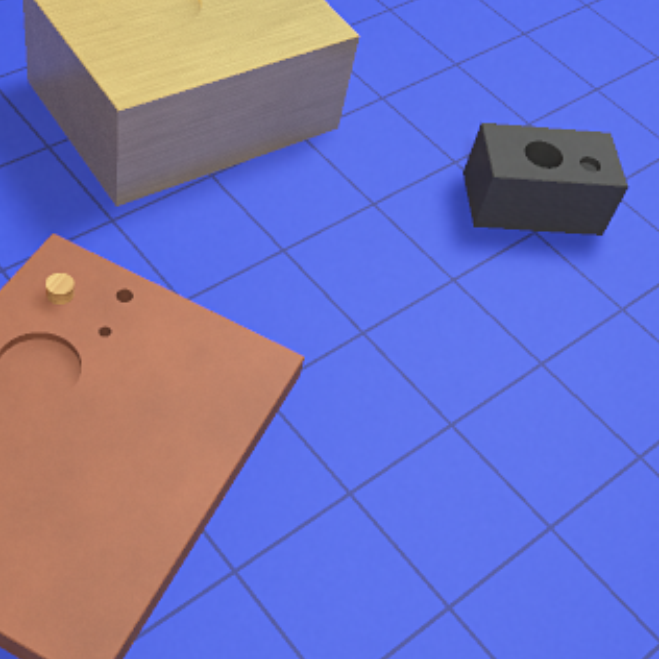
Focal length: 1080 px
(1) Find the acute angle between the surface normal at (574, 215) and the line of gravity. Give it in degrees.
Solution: 90
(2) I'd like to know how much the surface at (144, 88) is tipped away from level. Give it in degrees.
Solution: 1
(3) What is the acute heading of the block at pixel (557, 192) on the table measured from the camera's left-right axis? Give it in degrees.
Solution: 3
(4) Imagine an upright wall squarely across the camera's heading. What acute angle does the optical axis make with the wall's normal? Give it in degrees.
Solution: 51
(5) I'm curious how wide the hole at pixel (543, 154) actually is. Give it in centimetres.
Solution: 1.9
